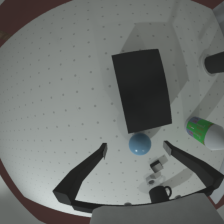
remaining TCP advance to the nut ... 0.147 meters
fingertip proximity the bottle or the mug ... the bottle
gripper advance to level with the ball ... 0.096 meters
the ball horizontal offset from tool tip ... right: 0.023 meters
